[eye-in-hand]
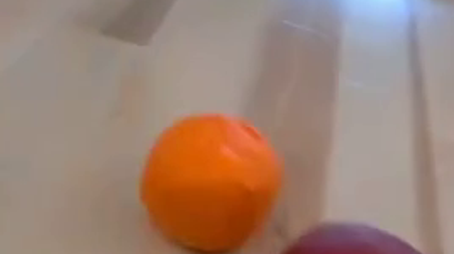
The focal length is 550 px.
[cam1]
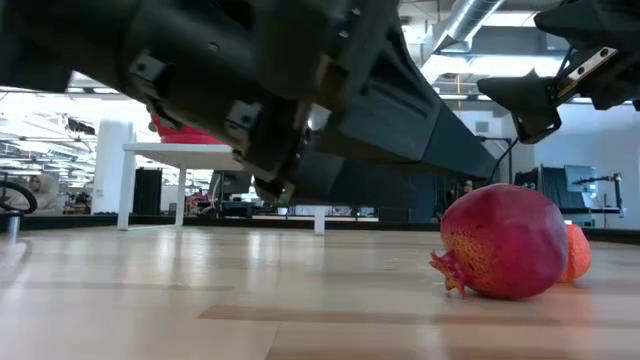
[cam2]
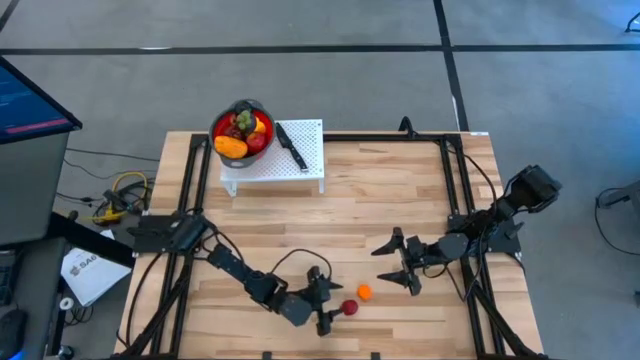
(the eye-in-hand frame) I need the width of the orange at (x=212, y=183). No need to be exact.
about 4cm
